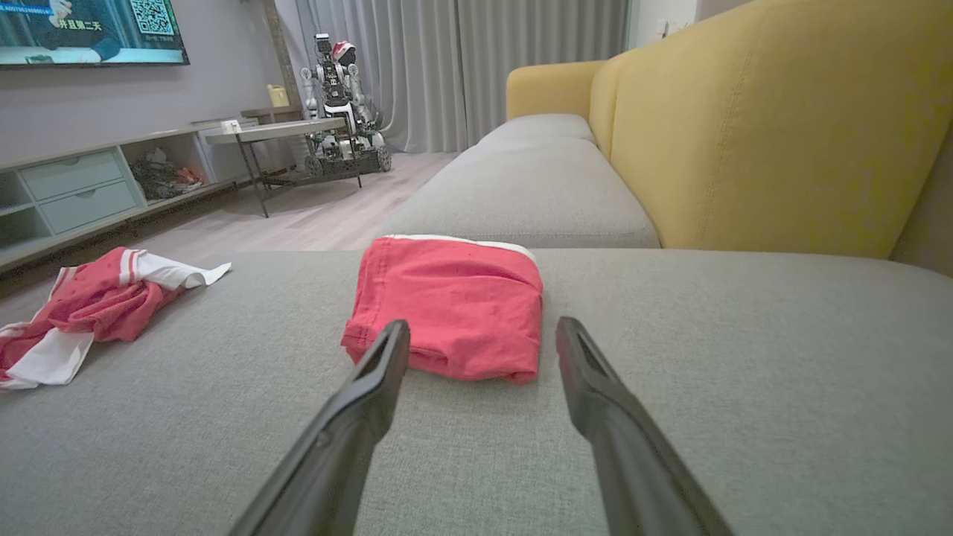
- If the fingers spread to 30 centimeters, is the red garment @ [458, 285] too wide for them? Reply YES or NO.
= NO.
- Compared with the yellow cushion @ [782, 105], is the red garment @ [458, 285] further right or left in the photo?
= left
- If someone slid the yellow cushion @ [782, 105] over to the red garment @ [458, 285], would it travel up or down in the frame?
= down
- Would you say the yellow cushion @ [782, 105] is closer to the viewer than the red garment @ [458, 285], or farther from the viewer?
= farther
